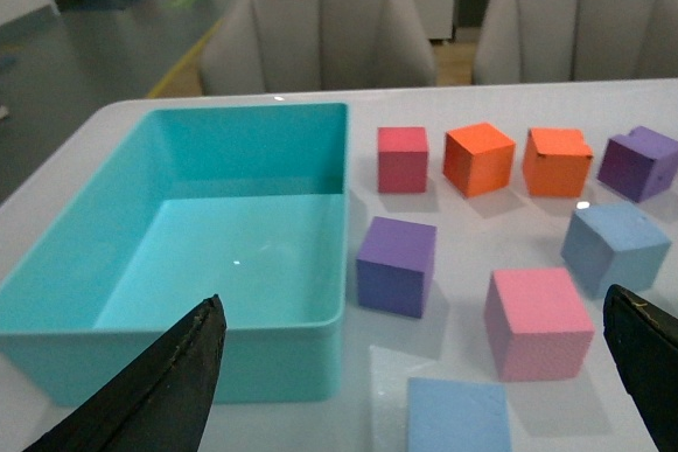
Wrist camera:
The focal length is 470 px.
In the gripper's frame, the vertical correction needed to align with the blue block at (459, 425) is 7 inches down.
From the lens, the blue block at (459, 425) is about 11 inches away.
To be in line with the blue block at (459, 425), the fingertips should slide 2 inches to the right.
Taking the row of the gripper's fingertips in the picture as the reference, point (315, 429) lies below it.
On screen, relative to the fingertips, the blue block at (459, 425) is lower.
